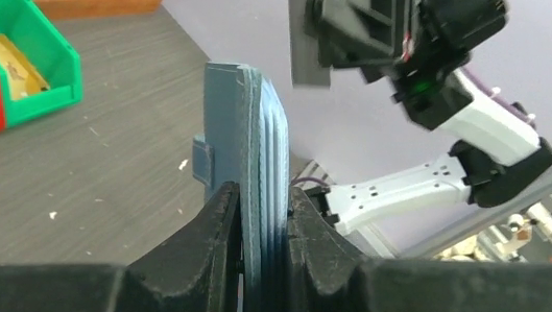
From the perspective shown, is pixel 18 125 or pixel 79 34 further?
pixel 79 34

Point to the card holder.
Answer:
(245, 123)

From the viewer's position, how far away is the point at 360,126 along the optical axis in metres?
0.916

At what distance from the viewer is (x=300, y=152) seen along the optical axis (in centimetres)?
99.2

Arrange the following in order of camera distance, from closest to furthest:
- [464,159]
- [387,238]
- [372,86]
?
[464,159] < [372,86] < [387,238]

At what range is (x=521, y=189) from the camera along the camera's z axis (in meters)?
0.599

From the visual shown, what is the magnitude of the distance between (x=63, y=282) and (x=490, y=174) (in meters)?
0.635

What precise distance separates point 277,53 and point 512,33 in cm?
42.9

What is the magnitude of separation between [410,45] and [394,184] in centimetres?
36.0

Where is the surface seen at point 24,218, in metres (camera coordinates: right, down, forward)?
(-0.287, 0.071, 0.509)

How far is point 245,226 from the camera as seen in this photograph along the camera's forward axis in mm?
106

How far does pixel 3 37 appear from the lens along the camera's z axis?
2.024 ft

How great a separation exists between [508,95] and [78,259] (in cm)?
72.3

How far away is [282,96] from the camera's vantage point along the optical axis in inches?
37.45

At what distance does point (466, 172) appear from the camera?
61.7 cm

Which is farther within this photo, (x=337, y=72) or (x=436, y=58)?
(x=337, y=72)

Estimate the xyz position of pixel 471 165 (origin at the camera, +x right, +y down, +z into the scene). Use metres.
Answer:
(0.262, 0.012, 0.611)

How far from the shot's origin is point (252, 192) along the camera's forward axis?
106 mm
